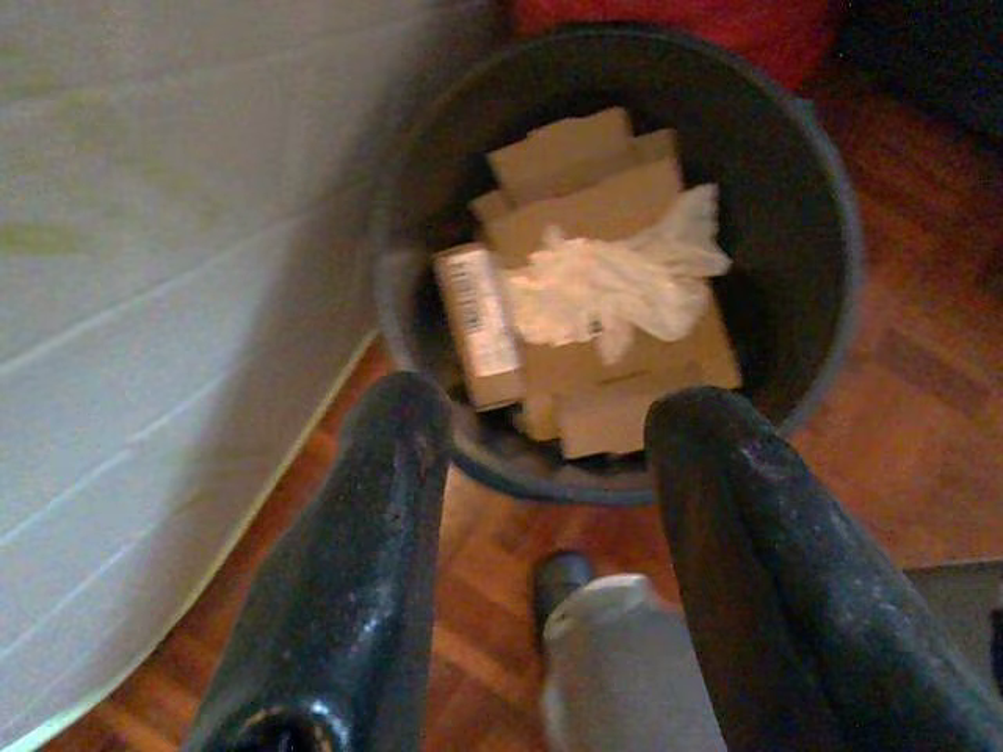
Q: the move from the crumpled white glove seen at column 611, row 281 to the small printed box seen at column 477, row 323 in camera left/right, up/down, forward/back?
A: 10.1 cm to the left / 3.2 cm down / 0.5 cm back.
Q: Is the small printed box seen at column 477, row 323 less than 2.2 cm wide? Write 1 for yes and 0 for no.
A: 0
